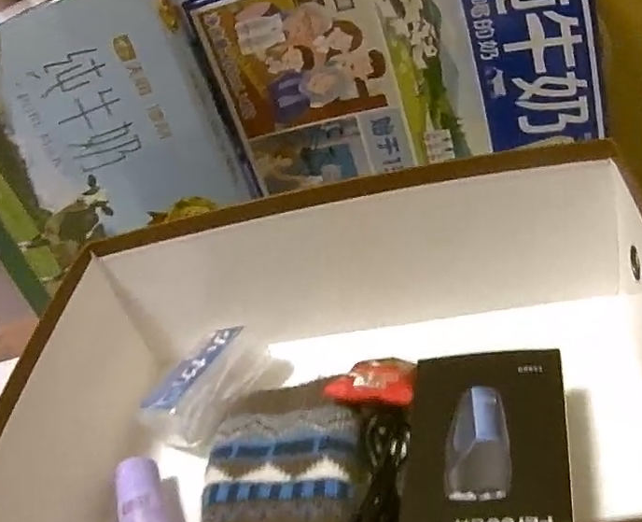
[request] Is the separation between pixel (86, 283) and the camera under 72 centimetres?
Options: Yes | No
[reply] Yes
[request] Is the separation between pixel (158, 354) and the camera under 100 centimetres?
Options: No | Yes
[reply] Yes
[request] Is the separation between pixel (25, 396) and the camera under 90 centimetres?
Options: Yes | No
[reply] Yes
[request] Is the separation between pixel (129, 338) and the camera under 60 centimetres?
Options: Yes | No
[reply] Yes
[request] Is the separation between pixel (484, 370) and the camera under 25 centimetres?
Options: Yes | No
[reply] No
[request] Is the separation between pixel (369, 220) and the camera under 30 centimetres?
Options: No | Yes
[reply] No
